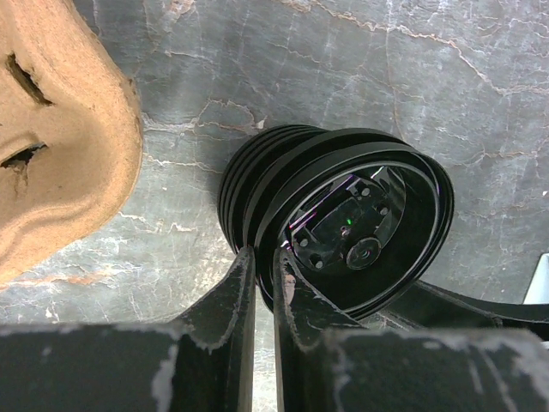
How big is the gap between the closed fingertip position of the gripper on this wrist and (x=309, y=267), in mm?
33

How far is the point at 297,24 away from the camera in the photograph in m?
0.202

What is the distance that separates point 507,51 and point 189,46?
20.8 centimetres

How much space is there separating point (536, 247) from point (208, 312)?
1.168ft

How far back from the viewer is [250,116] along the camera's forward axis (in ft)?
0.701

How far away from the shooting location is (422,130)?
251 mm

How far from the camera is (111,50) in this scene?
18.1 centimetres

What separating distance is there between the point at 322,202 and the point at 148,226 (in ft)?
0.380

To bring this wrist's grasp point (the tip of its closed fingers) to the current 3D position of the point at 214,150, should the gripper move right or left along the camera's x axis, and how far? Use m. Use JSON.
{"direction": "left", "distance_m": 0.031}

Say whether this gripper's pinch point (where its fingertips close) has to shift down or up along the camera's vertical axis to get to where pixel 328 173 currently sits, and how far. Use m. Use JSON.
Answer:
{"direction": "up", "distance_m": 0.031}

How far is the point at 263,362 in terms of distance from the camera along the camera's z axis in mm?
106

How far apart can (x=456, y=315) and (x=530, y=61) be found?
0.597 feet

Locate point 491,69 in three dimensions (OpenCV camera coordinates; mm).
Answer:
(146, -91, 249)

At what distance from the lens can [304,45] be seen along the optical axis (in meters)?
0.207

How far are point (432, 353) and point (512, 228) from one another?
1.119 ft

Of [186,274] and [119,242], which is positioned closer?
[119,242]

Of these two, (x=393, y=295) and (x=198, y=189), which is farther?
(x=198, y=189)

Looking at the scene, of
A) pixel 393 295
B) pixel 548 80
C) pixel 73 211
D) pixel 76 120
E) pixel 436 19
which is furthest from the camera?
pixel 548 80

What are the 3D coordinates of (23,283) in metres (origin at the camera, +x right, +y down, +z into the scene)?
(-0.146, 0.045, 0.212)

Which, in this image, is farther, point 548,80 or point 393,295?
point 548,80

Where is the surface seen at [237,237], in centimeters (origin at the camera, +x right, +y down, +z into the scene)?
(-1.9, 1.6, 18.9)

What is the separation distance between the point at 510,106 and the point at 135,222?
268 millimetres

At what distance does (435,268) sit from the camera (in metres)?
0.307

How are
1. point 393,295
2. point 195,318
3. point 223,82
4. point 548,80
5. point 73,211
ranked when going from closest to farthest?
point 195,318
point 73,211
point 393,295
point 223,82
point 548,80

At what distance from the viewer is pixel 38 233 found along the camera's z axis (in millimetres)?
126

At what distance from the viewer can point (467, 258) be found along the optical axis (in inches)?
12.33

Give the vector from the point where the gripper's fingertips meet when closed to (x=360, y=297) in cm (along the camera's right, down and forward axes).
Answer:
(4.5, 2.5, 2.8)
